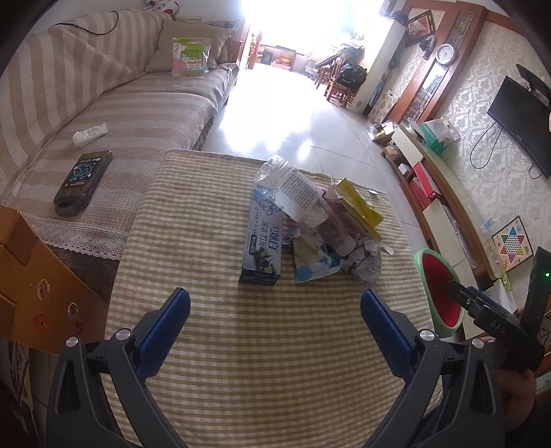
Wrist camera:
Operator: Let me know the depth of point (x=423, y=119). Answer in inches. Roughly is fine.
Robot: 61 in
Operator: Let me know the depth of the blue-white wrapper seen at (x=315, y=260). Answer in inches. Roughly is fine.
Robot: 11 in
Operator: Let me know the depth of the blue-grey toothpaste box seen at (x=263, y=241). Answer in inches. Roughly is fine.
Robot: 11 in
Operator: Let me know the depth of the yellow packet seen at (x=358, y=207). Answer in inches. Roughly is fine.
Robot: 12 in
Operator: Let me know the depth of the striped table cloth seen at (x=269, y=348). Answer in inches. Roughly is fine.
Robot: 9 in
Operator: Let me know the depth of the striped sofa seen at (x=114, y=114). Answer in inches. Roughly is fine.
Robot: 20 in
